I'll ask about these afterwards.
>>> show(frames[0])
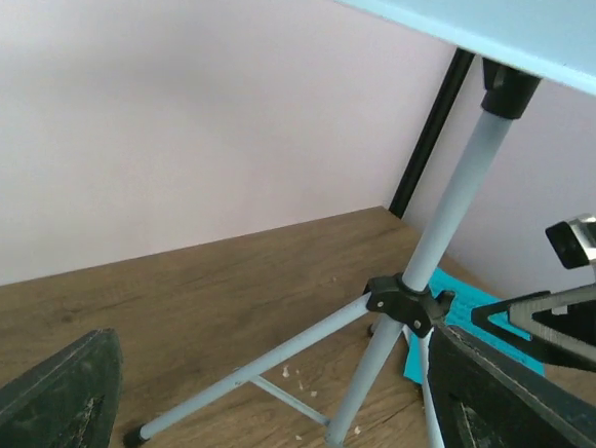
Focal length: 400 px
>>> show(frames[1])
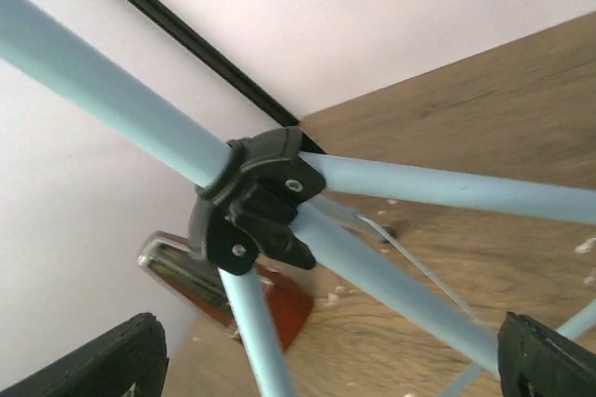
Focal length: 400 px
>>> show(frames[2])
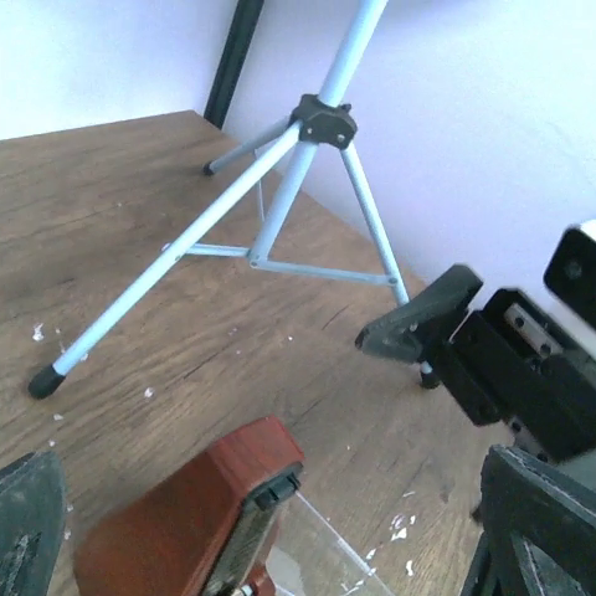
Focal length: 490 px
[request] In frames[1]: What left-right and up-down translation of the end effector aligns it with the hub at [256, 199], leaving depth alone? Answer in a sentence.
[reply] Lining the jaws up with the hub at [256, 199] requires a translation of 1.0 inches left and 0.4 inches up.
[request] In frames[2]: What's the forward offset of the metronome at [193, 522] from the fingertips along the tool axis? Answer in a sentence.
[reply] Along where the gripper points, the separation between its tips and the metronome at [193, 522] is 3.0 inches.
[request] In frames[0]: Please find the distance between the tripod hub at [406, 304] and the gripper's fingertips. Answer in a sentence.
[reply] Distance from the claw tips to the tripod hub at [406, 304] is estimated at 9.6 inches.
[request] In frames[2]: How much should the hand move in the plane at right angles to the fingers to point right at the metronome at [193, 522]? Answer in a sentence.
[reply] Aligning the claw with the metronome at [193, 522] in the tool frame takes 1.3 inches left and 4.0 inches down.
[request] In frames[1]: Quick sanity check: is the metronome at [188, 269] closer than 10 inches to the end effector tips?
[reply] nope
